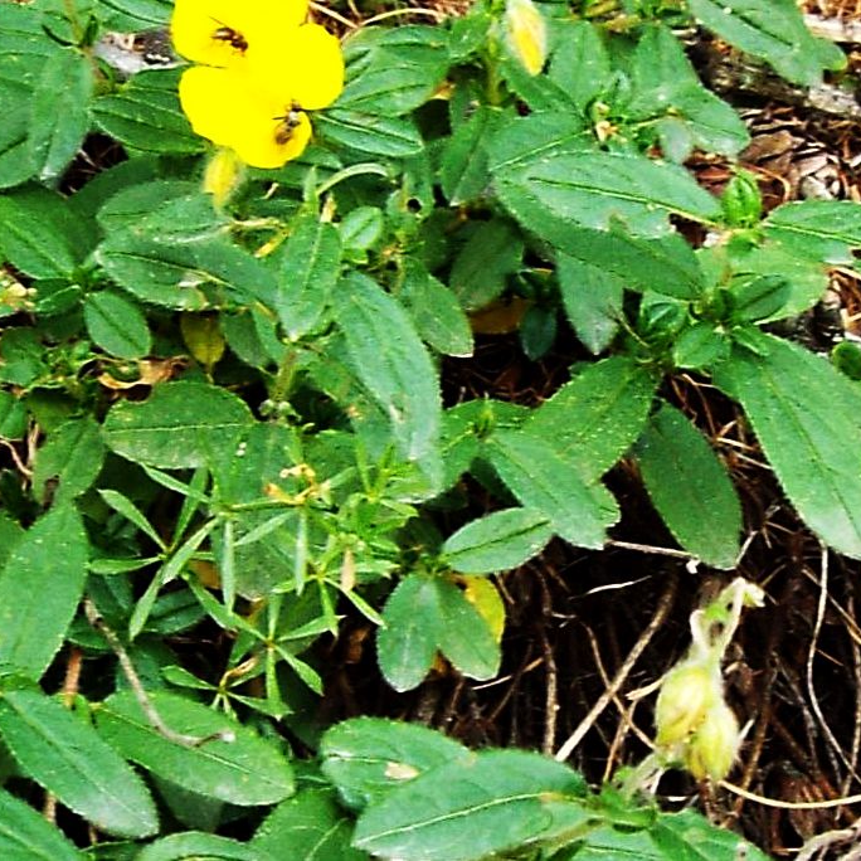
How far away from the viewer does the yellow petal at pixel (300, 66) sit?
Roughly 303 mm.
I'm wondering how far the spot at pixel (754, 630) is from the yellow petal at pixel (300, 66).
Roughly 107 mm.
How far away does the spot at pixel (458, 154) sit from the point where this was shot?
Roughly 332 mm.
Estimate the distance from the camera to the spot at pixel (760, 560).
Roughly 336 mm.
